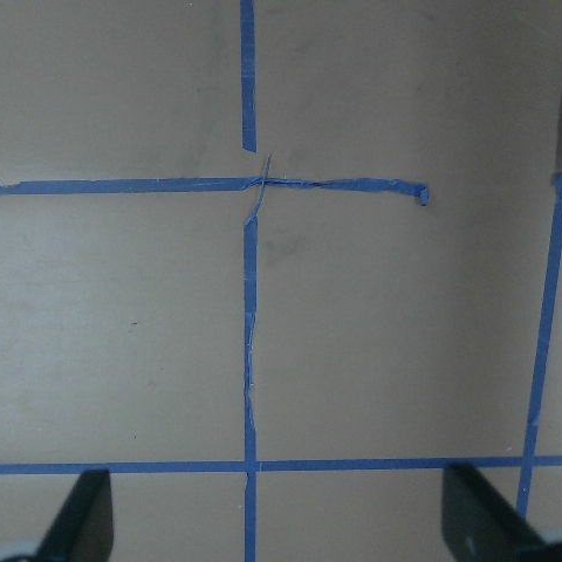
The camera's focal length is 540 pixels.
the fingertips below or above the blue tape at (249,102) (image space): below
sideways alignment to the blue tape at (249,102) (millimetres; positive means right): -2
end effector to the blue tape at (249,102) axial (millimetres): 254
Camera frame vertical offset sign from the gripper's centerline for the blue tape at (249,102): up
